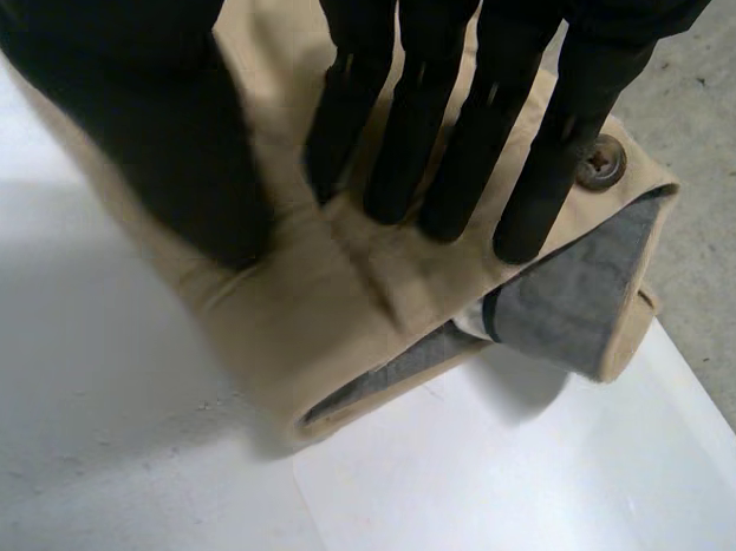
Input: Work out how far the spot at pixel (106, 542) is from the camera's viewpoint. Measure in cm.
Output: The spot at pixel (106, 542) lies at roughly 8.7 cm from the camera.
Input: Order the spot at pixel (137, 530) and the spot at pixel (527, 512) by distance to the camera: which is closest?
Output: For the spot at pixel (137, 530) versus the spot at pixel (527, 512), closer to the camera is the spot at pixel (137, 530).
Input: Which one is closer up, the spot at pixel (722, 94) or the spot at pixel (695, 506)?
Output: Of the spot at pixel (695, 506) and the spot at pixel (722, 94), the one nearer the lens is the spot at pixel (695, 506).
